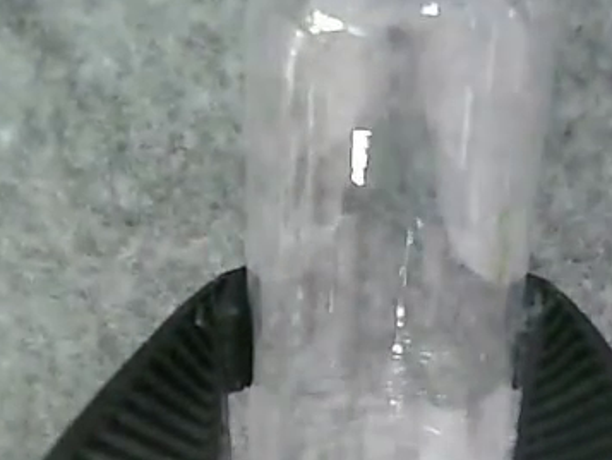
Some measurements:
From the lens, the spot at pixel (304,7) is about 117 millimetres away.
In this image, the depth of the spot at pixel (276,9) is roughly 120 millimetres.
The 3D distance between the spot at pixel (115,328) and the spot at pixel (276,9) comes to 68 millimetres.
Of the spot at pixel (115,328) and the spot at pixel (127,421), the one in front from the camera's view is the spot at pixel (127,421).
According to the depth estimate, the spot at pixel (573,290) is 142 millimetres from the camera.
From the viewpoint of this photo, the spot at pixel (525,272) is 131 millimetres away.
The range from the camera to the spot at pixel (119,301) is 150 millimetres.
